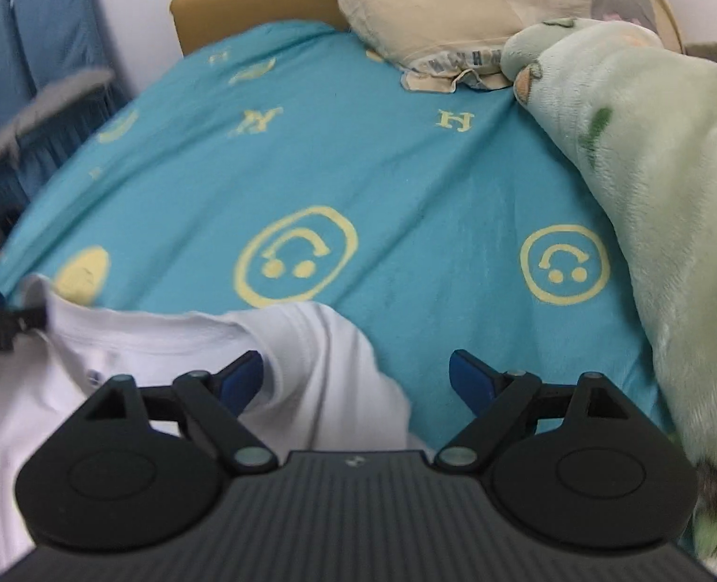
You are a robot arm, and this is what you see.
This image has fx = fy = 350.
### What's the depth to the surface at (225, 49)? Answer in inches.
Approx. 18.0 inches.

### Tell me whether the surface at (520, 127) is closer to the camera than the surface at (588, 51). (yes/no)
No.

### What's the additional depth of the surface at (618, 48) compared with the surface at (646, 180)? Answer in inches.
Approx. 0.9 inches.

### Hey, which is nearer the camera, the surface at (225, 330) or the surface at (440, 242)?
The surface at (225, 330).

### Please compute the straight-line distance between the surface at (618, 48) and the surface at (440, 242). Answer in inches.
Approx. 8.5 inches.

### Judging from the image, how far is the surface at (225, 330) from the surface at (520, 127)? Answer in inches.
Approx. 13.1 inches.

